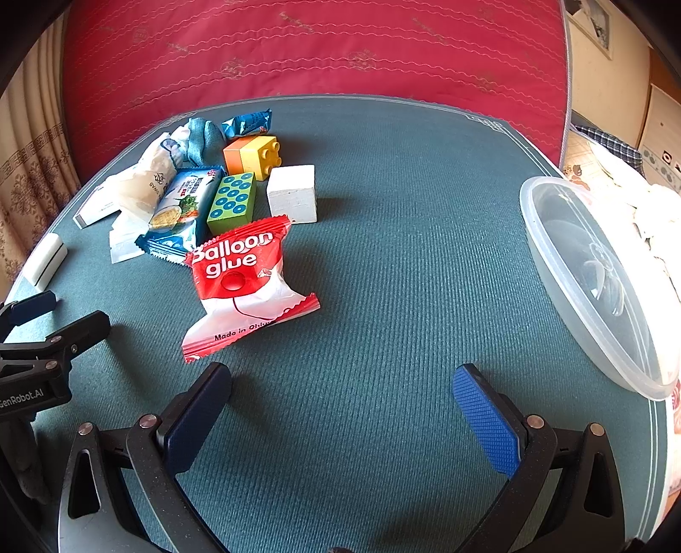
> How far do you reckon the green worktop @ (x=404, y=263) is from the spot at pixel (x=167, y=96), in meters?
0.768
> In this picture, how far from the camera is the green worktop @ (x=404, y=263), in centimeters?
15.1
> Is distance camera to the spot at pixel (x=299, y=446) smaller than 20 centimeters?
Yes
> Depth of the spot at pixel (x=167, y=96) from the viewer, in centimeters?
44.1
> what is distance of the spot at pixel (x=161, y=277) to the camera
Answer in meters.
0.145
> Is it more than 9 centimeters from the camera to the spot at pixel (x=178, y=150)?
Yes
